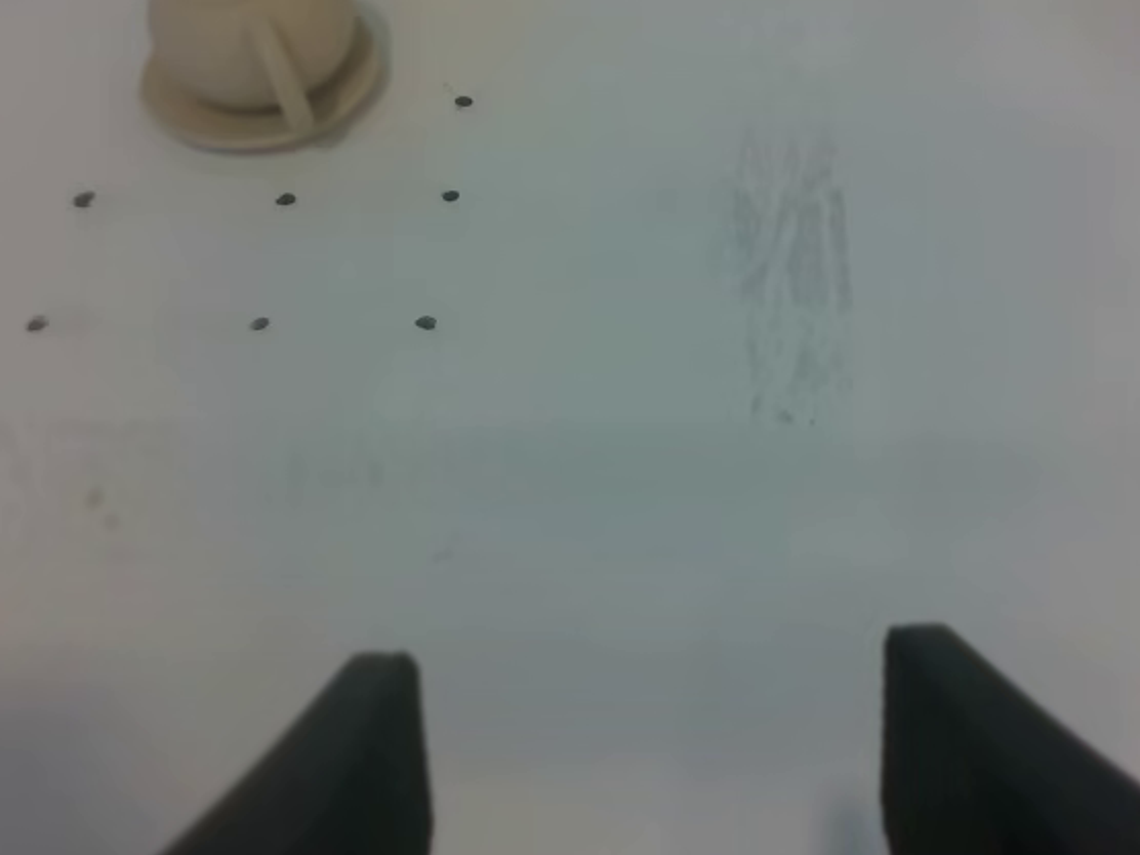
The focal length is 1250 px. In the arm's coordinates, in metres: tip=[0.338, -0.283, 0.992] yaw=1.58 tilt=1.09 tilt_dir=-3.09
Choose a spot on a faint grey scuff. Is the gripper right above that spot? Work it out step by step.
Faint grey scuff: pixel (794, 277)
Going straight down, the gripper lands: below the image
Gap right in the image ≈ 0.070 m
Gap up in the image ≈ 0.290 m
Image right, in the arm's axes = (cos(yaw), sin(yaw)) = (cos(1.58), sin(1.58)) = (-0.009, 1.000)
Image up, in the arm's axes = (-sin(yaw), cos(yaw)) = (-1.000, -0.009)
Move = gap right × image right + gap up × image up = 0.070 × (-0.009, 1.000) + 0.290 × (-1.000, -0.009) = (-0.291, 0.067) m
New position = tip + move = (0.338, -0.283) + (-0.291, 0.067) = (0.047, -0.216) m
Length of the move = √((-0.291)² + 0.067²) = 0.299 m
Lined up (within 0.02 m)? 0.299 ≥ 0.02, so no
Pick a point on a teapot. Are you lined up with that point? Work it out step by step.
Teapot: pixel (249, 23)
Going straight down, the gripper lands: below the image
Gap right in the image ≈ -0.144 m
Gap up in the image ≈ 0.385 m
Image right, in the arm's axes = (cos(yaw), sin(yaw)) = (cos(1.58), sin(1.58)) = (-0.009, 1.000)
Image up, in the arm's axes = (-sin(yaw), cos(yaw)) = (-1.000, -0.009)
Move = gap right × image right + gap up × image up = -0.144 × (-0.009, 1.000) + 0.385 × (-1.000, -0.009) = (-0.384, -0.147) m
New position = tip + move = (0.338, -0.283) + (-0.384, -0.147) = (-0.046, -0.430) m
Length of the move = √((-0.384)² + (-0.147)²) = 0.411 m
Lined up (within 0.02 m)? 0.411 ≥ 0.02, so no
